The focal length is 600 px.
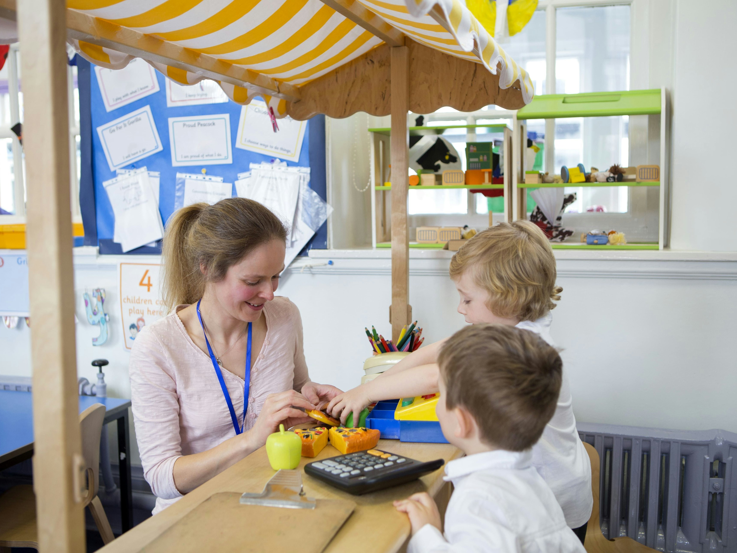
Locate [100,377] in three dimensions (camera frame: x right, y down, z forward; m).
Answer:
(-1.22, 0.46, 2.74)

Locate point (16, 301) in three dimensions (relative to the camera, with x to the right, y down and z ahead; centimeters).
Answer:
(-184, 13, 313)

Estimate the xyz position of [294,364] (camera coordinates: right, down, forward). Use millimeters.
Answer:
(-217, 257, 1761)

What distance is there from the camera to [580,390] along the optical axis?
227cm

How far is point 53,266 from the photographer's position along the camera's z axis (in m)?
0.61

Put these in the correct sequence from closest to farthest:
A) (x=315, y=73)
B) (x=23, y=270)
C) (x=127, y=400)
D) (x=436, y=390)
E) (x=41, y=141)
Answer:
(x=41, y=141) → (x=436, y=390) → (x=315, y=73) → (x=127, y=400) → (x=23, y=270)

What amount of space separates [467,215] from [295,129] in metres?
0.84

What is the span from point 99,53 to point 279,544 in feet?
3.95

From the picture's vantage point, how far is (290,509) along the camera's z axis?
943 millimetres

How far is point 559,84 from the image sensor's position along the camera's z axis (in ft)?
8.21

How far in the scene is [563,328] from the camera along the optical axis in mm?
2263

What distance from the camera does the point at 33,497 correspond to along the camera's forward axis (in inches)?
89.6

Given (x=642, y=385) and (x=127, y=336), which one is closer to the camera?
(x=642, y=385)

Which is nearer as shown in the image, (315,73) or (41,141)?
(41,141)

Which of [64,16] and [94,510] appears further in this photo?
[94,510]

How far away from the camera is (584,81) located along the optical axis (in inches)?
97.8

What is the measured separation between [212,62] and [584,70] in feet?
5.14

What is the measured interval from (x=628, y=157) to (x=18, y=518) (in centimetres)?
270

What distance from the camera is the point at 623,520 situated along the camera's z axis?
2135 millimetres

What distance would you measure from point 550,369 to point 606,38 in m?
2.00

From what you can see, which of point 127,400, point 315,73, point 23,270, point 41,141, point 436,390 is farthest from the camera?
point 23,270

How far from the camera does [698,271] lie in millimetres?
2104

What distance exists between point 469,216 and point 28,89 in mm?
2203
